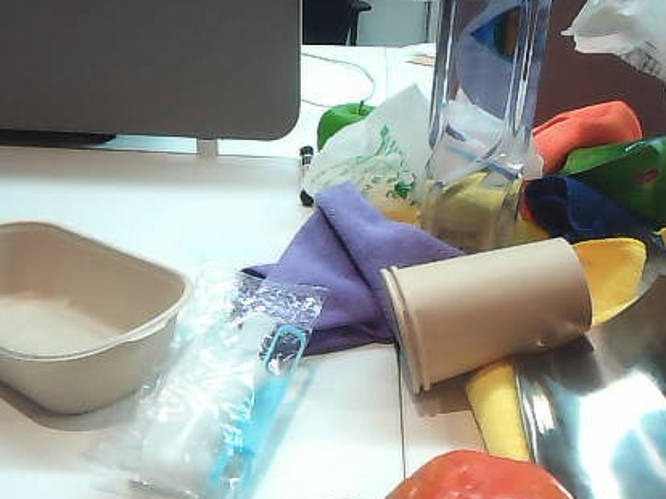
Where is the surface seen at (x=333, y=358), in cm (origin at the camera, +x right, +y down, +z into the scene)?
(0.0, 6.6, 43.6)

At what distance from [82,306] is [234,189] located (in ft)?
0.849

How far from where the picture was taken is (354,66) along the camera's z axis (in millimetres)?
1212

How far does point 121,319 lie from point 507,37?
283 mm

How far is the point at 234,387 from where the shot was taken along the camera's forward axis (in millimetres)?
359

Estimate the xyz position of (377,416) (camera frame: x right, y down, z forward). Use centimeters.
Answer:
(2.4, 9.0, 38.7)

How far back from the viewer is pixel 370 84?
1.106m

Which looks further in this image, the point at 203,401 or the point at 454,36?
the point at 454,36

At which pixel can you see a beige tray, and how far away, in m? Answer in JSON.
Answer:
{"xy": [36, 309], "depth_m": 0.471}

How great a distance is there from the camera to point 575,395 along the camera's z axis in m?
0.352

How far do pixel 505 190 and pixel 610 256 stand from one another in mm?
74

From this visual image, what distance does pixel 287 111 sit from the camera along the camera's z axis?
2.460 ft

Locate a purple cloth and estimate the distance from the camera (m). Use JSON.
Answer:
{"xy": [351, 259], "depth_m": 0.469}

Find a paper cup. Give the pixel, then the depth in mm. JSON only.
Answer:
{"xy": [488, 313], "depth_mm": 370}

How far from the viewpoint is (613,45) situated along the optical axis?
528 mm

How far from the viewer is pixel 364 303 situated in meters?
0.448

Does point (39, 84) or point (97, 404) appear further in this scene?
point (39, 84)

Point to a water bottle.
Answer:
[488, 74]

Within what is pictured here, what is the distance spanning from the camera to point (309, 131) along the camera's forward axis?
2.858ft

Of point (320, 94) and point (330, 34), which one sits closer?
point (320, 94)

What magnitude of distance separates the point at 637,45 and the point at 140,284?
0.384 metres
